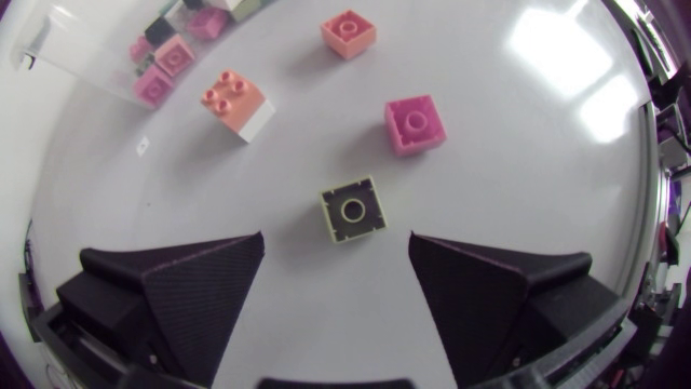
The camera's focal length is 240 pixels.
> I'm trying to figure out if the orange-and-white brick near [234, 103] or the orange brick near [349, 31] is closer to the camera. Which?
The orange-and-white brick
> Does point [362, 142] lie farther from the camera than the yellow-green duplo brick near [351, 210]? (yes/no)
Yes
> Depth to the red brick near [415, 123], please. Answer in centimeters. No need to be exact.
15 cm
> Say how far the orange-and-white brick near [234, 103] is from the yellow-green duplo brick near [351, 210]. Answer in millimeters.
97 mm
